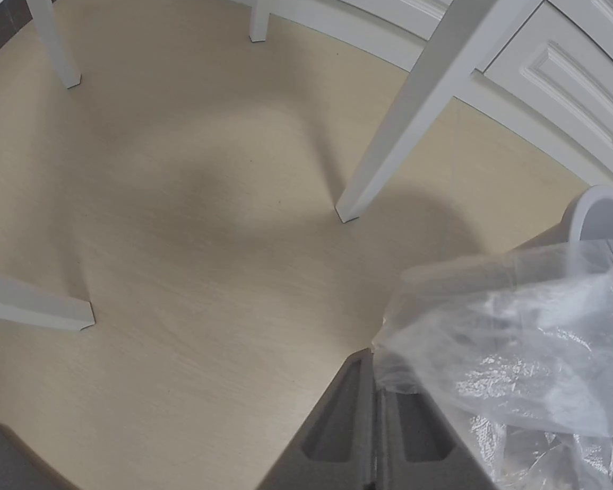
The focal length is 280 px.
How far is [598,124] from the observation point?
1.048 ft

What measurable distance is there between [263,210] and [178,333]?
166 millimetres

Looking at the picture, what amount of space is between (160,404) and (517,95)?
723 millimetres

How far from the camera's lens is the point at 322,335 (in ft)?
0.990

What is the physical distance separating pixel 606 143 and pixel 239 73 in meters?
0.762

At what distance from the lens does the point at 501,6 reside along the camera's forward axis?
7.9 centimetres

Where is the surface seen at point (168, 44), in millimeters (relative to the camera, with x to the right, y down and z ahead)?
(-261, -335, 396)

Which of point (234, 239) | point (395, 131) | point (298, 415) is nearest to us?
point (395, 131)

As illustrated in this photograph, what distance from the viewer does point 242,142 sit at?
357 mm

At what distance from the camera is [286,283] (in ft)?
1.029

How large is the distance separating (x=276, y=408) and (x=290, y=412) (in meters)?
0.015

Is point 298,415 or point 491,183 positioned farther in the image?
point 491,183

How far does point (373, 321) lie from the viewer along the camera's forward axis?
313 millimetres

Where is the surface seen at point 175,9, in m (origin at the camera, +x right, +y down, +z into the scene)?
(-0.295, -0.455, 0.428)

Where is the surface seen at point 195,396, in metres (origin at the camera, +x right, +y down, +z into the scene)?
(-0.119, 0.156, 0.267)

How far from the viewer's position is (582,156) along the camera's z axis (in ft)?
1.333

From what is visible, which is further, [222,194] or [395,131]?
[222,194]

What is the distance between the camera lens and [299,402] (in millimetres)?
278

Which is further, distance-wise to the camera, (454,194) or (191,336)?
(454,194)

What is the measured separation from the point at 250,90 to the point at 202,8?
10.98 inches

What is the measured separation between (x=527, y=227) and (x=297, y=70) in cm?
49.4

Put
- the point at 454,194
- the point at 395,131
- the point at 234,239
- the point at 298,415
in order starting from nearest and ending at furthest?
1. the point at 395,131
2. the point at 298,415
3. the point at 234,239
4. the point at 454,194

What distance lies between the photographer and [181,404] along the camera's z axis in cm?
26.3
